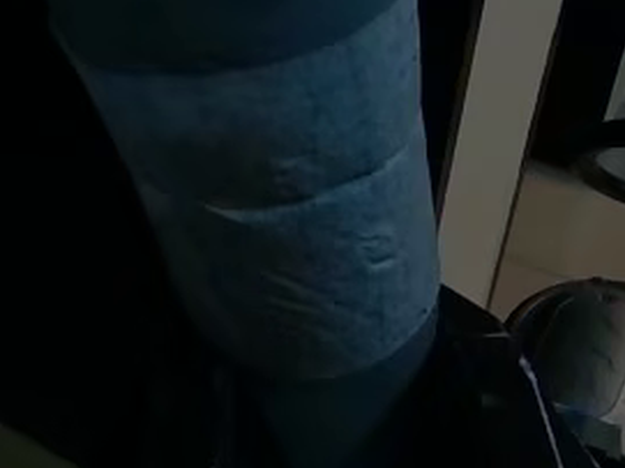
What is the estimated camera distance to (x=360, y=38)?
0.060 meters

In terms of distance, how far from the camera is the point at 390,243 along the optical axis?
70 millimetres

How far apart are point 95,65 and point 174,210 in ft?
0.041

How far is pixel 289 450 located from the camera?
0.279 feet

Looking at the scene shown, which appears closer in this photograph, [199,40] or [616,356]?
[199,40]

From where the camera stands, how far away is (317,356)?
0.075 m

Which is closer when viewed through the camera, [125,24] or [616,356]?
[125,24]

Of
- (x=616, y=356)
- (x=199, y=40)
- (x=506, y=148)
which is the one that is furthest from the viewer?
(x=506, y=148)

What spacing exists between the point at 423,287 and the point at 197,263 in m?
0.019

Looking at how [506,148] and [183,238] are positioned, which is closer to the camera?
[183,238]

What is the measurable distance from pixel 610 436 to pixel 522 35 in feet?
2.171

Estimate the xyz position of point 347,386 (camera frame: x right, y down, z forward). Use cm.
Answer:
(0.3, 1.3, 7.8)

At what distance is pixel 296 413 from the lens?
3.18 inches

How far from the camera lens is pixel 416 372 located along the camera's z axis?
0.080 m

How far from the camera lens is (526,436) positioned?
2.87 inches

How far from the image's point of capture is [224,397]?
0.246 feet

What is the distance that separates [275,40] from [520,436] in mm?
37

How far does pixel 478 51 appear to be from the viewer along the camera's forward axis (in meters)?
0.751

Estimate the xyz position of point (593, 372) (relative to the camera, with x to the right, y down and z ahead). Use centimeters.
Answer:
(7.3, 3.6, 24.2)

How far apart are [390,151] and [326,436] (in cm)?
2.9

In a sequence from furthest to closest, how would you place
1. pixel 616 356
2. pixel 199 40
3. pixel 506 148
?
pixel 506 148, pixel 616 356, pixel 199 40

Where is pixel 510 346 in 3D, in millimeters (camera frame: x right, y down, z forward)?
(18, 10, 84)
